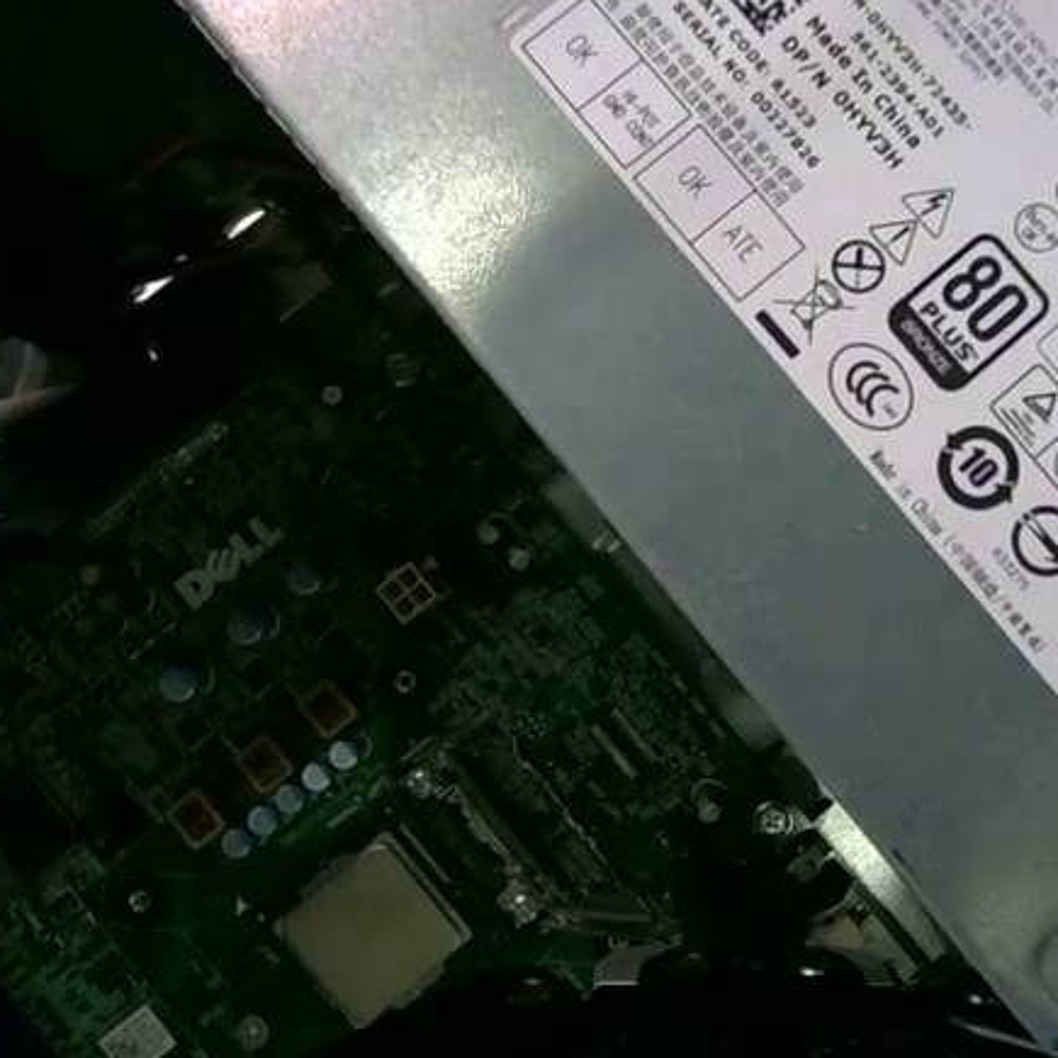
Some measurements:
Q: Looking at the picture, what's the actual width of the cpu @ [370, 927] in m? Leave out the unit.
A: 0.032
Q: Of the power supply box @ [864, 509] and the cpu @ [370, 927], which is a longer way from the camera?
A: cpu
